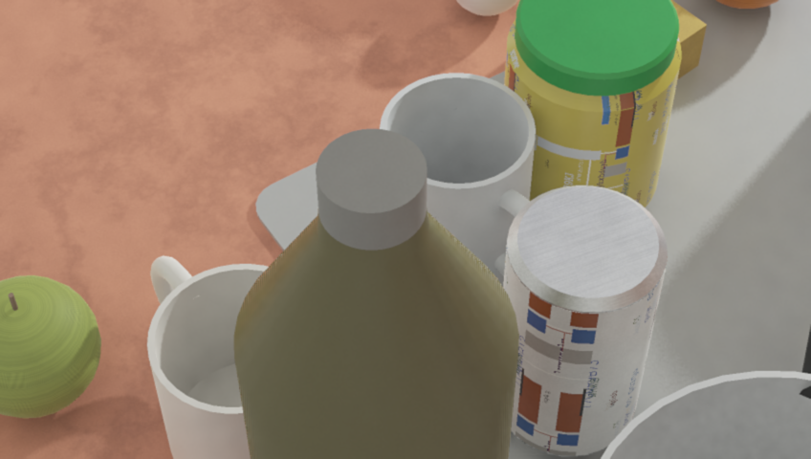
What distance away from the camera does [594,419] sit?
688mm

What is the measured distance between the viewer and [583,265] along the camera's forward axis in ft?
2.07

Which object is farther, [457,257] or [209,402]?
[209,402]

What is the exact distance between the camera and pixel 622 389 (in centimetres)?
67.9

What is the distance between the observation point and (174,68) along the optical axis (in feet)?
2.87

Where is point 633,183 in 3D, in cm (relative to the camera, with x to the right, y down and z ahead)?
(11.3, -2.3, 77.1)

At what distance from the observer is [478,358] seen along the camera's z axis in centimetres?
45.7

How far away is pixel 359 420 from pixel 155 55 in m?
0.48

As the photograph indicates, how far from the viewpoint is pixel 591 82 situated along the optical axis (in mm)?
711

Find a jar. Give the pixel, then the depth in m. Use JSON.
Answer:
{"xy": [596, 90], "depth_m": 0.714}

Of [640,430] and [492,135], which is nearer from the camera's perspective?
[640,430]

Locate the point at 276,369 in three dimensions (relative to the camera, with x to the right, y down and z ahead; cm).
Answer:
(-3.8, 4.1, 45.6)

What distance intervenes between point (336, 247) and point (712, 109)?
469 mm

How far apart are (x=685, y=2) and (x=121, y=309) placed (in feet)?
1.22

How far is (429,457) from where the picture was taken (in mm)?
458

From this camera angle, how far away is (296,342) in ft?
1.47

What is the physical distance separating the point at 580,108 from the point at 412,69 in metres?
0.17

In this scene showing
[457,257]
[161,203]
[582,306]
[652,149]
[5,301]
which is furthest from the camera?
[161,203]
